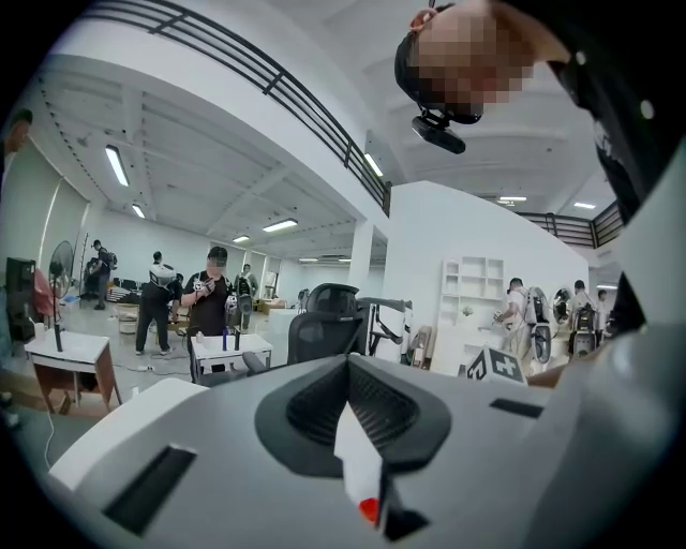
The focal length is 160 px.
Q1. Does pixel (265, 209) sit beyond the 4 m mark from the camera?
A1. Nope.

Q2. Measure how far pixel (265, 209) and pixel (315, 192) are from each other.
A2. That's roughly 1.35 m.

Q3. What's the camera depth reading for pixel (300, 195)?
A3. 2.51 m from the camera.

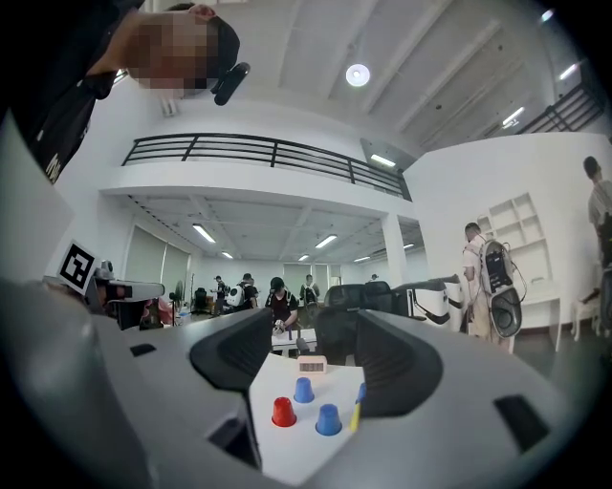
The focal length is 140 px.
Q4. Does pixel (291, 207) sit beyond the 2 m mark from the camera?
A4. Yep.

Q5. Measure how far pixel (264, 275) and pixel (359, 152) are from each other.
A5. That's roughly 5.41 m.

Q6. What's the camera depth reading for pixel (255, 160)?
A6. 2.13 m from the camera.

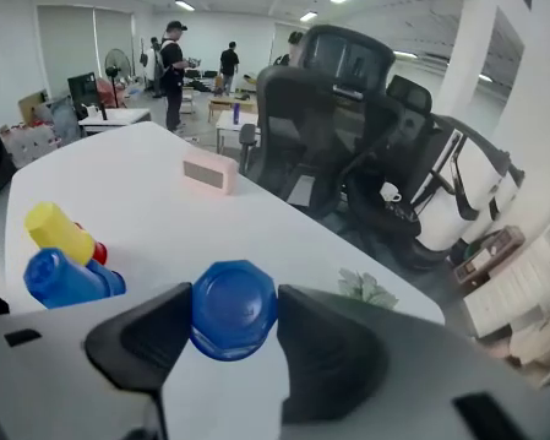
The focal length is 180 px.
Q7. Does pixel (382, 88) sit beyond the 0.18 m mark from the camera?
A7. Yep.

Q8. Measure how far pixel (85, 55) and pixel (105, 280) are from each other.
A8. That's roughly 5.01 m.

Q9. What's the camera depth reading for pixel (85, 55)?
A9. 1.53 m from the camera.

